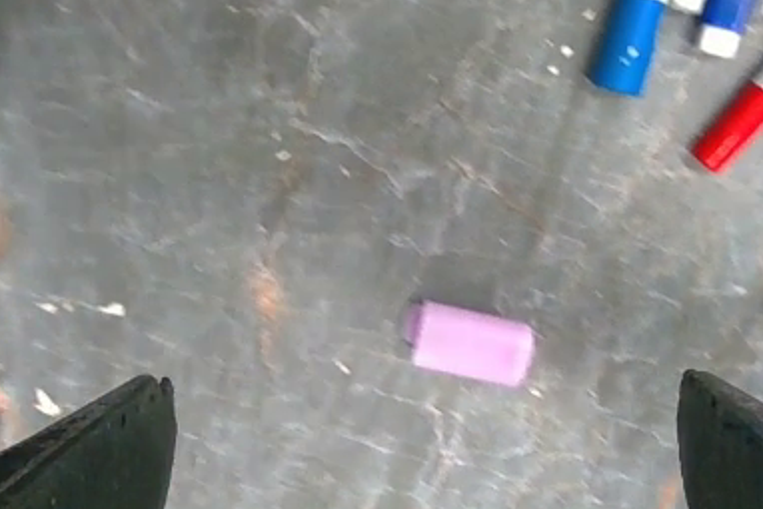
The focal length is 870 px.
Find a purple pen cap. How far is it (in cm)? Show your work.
Position in the image: (470, 344)
Endpoints: (405, 330), (532, 357)
Size in the image = √((532 - 405)² + (357 - 330)²) = 130 px
Actual size ≈ 4.5 cm
Depth = focal length × actual size / size in the image = 870 × 4.5 / 130 = 30.1 cm
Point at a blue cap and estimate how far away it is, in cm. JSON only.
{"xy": [634, 18], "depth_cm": 27.2}
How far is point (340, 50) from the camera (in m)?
0.290
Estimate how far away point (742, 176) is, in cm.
29.7
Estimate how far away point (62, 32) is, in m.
0.291
